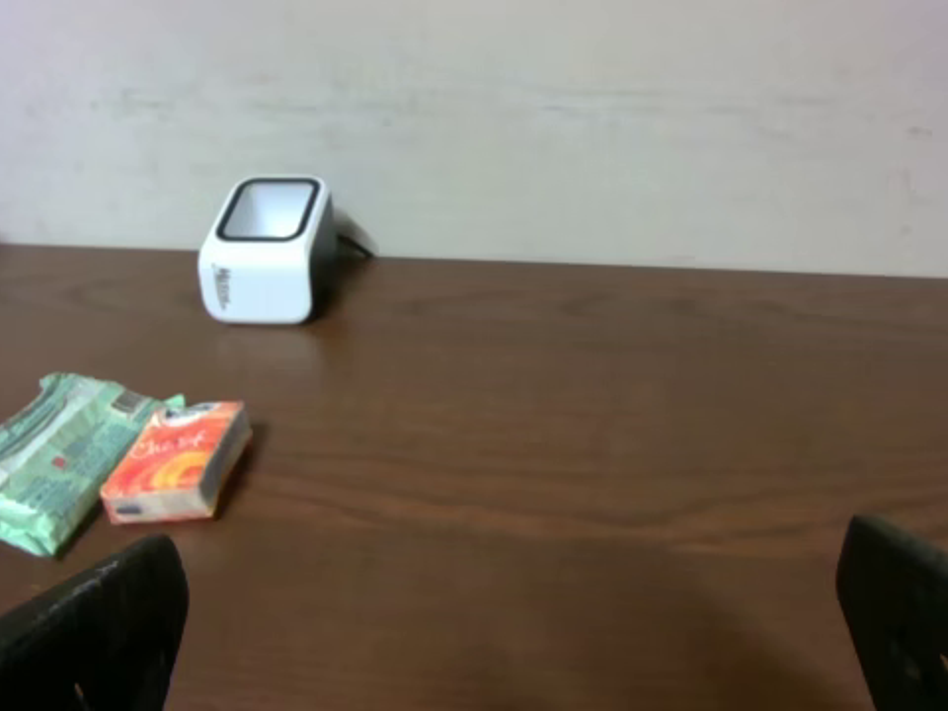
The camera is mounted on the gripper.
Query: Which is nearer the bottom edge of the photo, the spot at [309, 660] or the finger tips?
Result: the spot at [309, 660]
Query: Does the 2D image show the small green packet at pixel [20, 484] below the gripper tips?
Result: no
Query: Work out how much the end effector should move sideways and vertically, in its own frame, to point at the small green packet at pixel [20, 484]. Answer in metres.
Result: 0.235 metres to the left and 0.116 metres down
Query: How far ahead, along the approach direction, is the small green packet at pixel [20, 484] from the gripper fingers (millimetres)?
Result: 181 millimetres
